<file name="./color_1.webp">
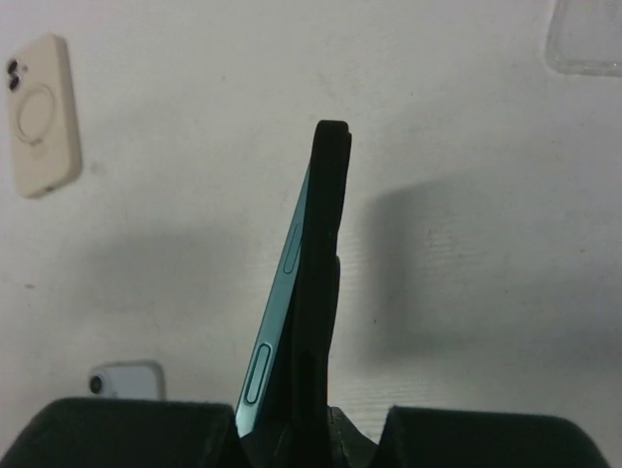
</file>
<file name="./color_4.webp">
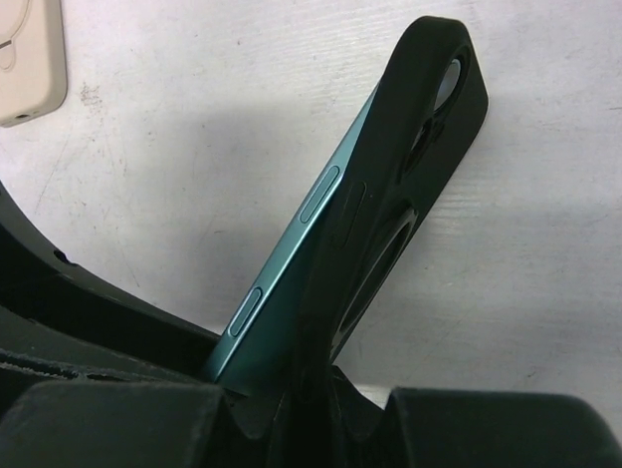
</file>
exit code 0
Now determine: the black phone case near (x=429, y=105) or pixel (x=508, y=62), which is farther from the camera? Pixel (x=508, y=62)
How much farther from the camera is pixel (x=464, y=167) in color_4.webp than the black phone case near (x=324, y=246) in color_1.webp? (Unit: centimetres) 3.7 cm
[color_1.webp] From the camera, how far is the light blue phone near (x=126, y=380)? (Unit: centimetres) 30.3 cm
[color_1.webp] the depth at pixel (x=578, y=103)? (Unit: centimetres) 19.5 cm
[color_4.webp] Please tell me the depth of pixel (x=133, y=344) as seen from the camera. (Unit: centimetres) 12.5 cm
